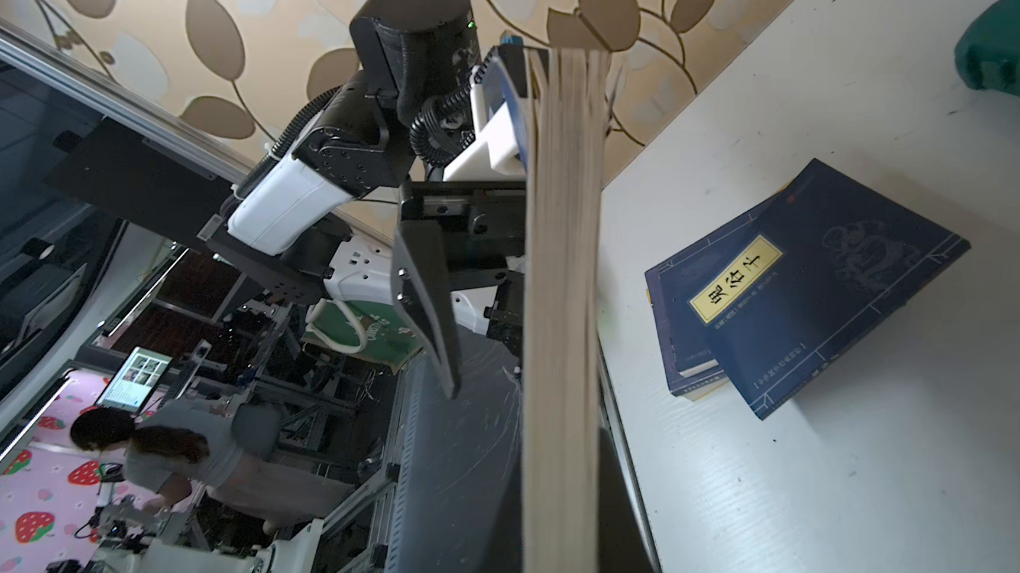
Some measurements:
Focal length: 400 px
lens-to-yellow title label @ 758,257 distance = 38.1 cm
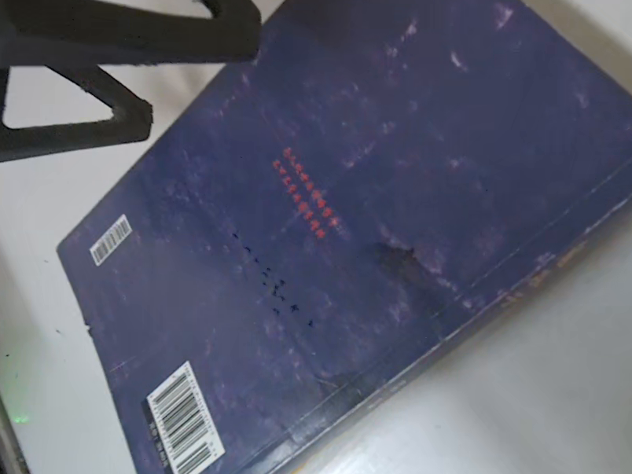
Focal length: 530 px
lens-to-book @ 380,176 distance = 18.1 cm
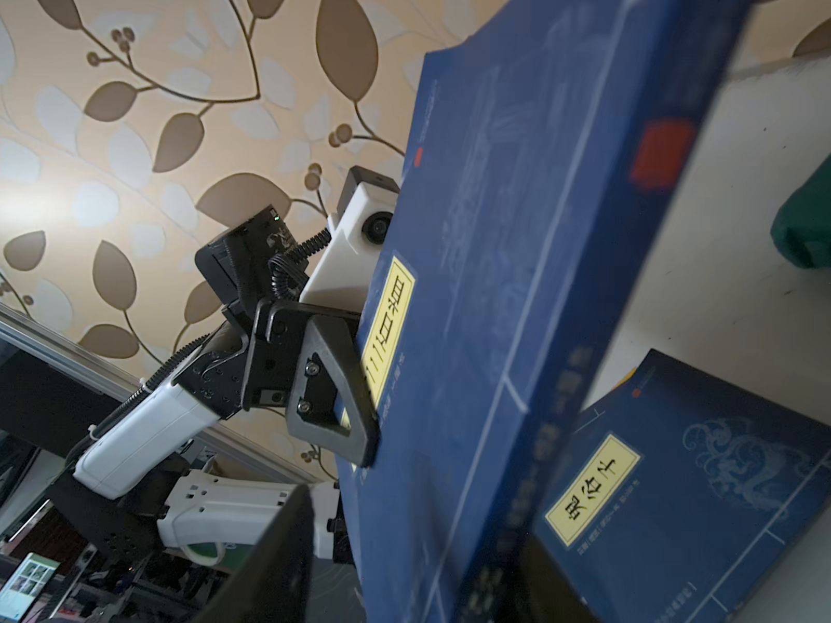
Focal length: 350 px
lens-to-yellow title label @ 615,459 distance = 29.5 cm
